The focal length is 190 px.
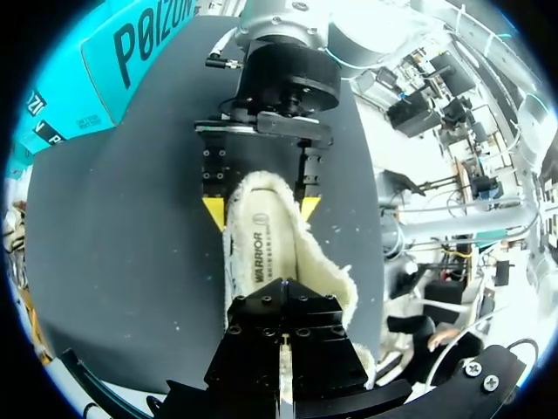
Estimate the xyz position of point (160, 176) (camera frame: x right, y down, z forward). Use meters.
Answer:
(-0.140, -0.043, 0.173)

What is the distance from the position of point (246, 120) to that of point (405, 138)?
258.9 cm

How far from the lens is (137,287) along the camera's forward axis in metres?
0.144

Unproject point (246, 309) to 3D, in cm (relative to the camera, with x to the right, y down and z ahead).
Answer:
(-1.7, 4.3, 7.5)

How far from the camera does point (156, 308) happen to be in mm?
149

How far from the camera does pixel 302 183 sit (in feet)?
0.623

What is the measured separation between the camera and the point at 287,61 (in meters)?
0.083

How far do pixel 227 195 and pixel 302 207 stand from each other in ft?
0.282

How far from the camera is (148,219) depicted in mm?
162

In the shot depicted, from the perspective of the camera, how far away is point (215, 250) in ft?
0.619

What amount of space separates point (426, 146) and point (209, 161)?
133.21 inches

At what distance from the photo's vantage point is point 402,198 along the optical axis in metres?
1.034

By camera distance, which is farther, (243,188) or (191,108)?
(191,108)

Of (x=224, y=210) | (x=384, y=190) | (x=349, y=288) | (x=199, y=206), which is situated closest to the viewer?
(x=349, y=288)

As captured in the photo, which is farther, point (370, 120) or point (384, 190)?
point (370, 120)

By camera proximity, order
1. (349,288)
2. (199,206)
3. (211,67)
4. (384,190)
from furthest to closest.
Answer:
(384,190) > (211,67) > (199,206) > (349,288)

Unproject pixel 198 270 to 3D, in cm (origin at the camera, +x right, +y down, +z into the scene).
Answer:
(-9.2, 6.0, 17.8)

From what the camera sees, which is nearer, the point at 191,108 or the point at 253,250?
the point at 253,250

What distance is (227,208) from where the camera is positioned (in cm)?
17.4

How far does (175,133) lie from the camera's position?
185mm

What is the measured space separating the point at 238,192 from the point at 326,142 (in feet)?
0.329

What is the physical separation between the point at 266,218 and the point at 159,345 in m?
0.203

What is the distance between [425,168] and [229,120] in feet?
9.422
